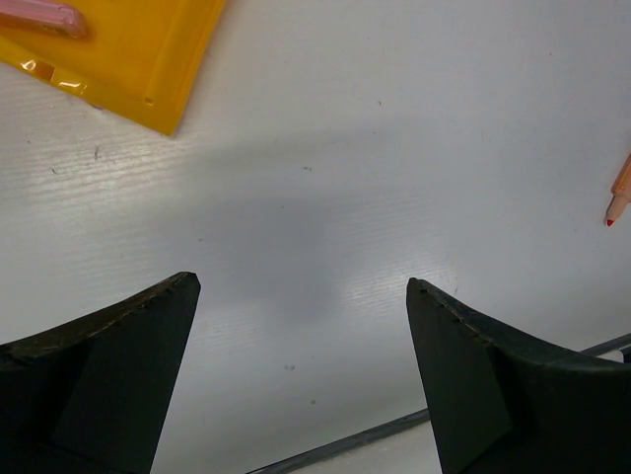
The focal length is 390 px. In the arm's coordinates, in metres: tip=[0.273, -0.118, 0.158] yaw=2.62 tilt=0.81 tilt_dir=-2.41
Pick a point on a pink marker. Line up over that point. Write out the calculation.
Pink marker: pixel (60, 19)
Where the gripper would land: (247, 238)
Error right in the image ≈ -0.106 m
Error up in the image ≈ 0.130 m
Image right, in the arm's axes = (cos(yaw), sin(yaw)) = (cos(2.62), sin(2.62)) = (-0.867, 0.498)
Image up, in the arm's axes = (-sin(yaw), cos(yaw)) = (-0.498, -0.867)
Move = error right × image right + error up × image up = -0.106 × (-0.867, 0.498) + 0.130 × (-0.498, -0.867) = (0.027, -0.165) m
Target = tip + move = (0.273, -0.118) + (0.027, -0.165) = (0.300, -0.283) m
Length of the move = √(0.027² + (-0.165)²) = 0.167 m
Lined up already (within 0.02 m)? 0.167 ≥ 0.02, so no
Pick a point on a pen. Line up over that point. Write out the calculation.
Pen: pixel (621, 190)
Where the gripper would land: (247, 238)
Error right in the image ≈ 0.376 m
Error up in the image ≈ 0.038 m
Image right, in the arm's axes = (cos(yaw), sin(yaw)) = (cos(2.62), sin(2.62)) = (-0.867, 0.498)
Image up, in the arm's axes = (-sin(yaw), cos(yaw)) = (-0.498, -0.867)
Move = error right × image right + error up × image up = 0.376 × (-0.867, 0.498) + 0.038 × (-0.498, -0.867) = (-0.345, 0.154) m
Target = tip + move = (0.273, -0.118) + (-0.345, 0.154) = (-0.072, 0.036) m
Length of the move = √((-0.345)² + 0.154²) = 0.378 m
Lined up already (within 0.02 m)? 0.378 ≥ 0.02, so no
